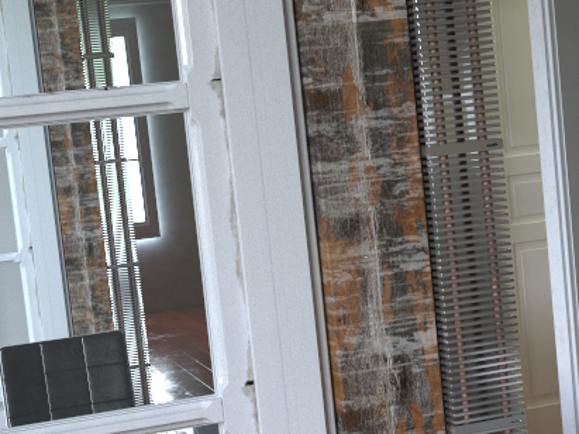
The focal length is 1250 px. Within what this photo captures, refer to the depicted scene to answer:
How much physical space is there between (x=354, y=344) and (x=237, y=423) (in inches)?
7.7

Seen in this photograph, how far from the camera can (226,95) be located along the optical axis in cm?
168

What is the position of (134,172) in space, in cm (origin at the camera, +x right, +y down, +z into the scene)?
(-21, -6, 167)

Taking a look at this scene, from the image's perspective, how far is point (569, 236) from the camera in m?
4.29

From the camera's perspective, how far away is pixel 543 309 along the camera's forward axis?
18.6 feet

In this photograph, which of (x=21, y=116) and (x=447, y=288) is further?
(x=447, y=288)

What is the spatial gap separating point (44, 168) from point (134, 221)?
14cm

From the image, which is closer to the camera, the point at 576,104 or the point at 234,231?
the point at 234,231

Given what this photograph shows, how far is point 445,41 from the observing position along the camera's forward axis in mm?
1780

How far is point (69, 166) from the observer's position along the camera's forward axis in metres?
1.65

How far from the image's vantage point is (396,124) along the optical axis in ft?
5.72

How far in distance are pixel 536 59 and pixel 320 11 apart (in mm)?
2756

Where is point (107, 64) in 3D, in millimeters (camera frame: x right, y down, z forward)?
(-241, -202, 1659)

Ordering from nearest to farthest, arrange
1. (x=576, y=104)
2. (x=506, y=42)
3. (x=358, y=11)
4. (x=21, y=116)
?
(x=21, y=116) → (x=358, y=11) → (x=576, y=104) → (x=506, y=42)

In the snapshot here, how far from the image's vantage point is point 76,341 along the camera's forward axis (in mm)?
1659

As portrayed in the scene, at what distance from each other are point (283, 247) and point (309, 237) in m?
0.04

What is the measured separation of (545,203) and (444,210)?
107 inches

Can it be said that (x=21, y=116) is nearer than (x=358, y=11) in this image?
Yes

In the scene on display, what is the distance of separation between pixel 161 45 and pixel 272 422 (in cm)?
53

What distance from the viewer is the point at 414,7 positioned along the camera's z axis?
1.72 metres

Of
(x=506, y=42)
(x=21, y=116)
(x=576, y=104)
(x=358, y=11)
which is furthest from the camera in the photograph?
(x=506, y=42)

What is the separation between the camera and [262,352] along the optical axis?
67.3 inches

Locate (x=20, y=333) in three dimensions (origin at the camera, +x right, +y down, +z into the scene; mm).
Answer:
(-354, 153, 1637)
